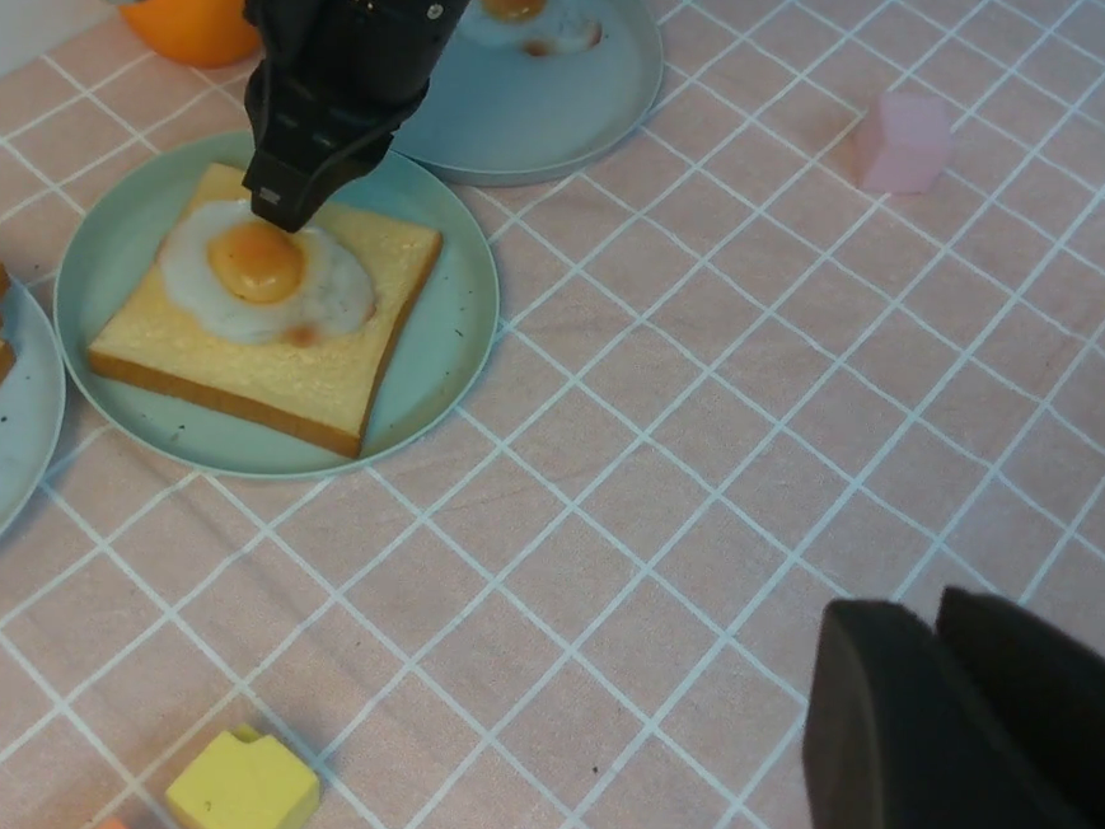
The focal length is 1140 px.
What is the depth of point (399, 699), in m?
0.44
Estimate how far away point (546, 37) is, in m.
0.65
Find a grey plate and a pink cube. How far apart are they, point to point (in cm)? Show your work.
Grey plate: pixel (523, 117), depth ≈ 62.1 cm
Pink cube: pixel (902, 136), depth ≈ 59.6 cm
Offset in the image plane ≈ 19.5 cm
Depth offset = 62.1 − 59.6 = 2.5 cm
Distance = √(offset in the image plane² + depth offset²) = √(19.5² + 2.5²) = 19.7 cm
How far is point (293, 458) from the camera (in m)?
0.49
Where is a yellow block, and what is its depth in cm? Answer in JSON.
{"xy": [246, 794], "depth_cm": 37.9}
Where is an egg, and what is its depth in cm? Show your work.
Position in the image: (274, 285)
Opposite edges: (163, 244), (368, 318)
Size in the image = √((368 − 163)² + (318 − 244)²) = 218 px
Actual size ≈ 9.6 cm
Depth = focal length × actual size ÷ size in the image = 1140 × 9.6 ÷ 218 = 50.2 cm
